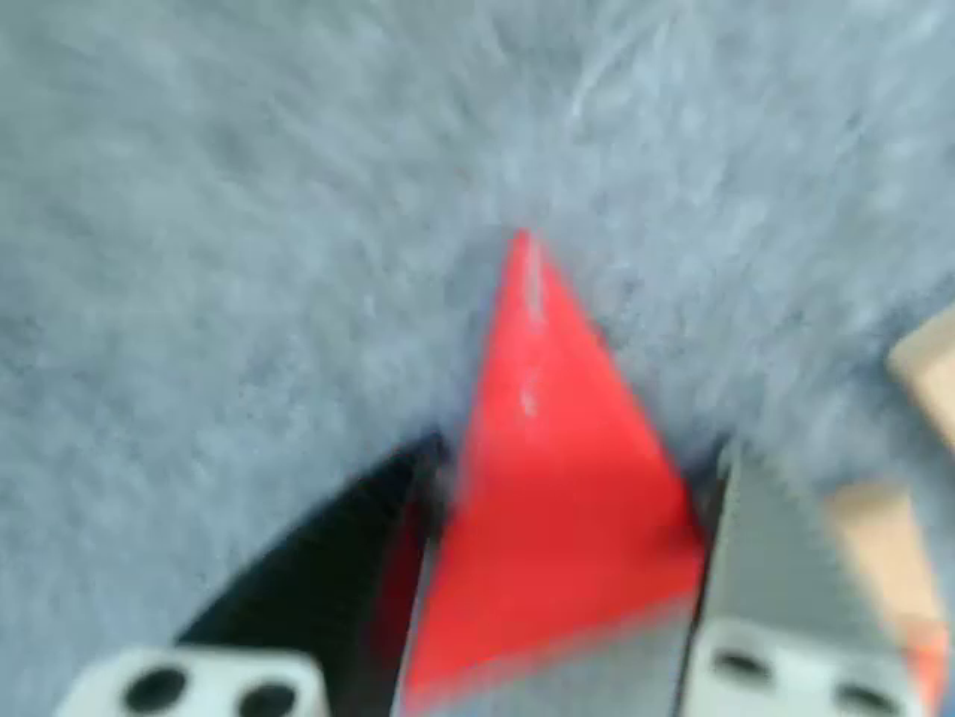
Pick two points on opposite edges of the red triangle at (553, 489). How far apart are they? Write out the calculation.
Real span ≈ 4.0 cm
Edges: (461, 467), (693, 523)
Span in pixels = √((693 − 461)² + (523 − 467)²) = 239 px
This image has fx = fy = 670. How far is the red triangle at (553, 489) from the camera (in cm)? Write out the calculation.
Depth = focal length × real span ÷ span in pixels = 670 × 4.0 ÷ 239 = 11.2 cm
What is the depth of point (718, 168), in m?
0.096
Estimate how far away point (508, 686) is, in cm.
14.1
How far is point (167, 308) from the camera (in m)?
0.104
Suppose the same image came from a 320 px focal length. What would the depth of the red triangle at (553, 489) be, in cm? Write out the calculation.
Depth = focal length × real span ÷ span in pixels = 320 × 4.0 ÷ 239 = 5.4 cm
